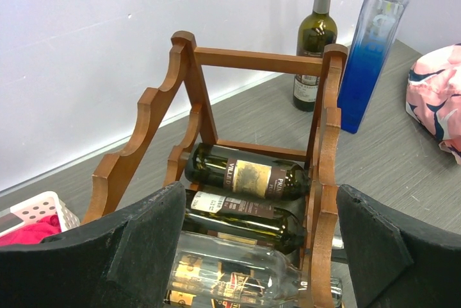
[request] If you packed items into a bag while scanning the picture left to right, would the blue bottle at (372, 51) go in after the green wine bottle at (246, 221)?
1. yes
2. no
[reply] 1.
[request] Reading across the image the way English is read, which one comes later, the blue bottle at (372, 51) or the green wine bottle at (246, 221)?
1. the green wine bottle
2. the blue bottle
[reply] 2.
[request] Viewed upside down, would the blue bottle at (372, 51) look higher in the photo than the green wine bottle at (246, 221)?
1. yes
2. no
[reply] 2.
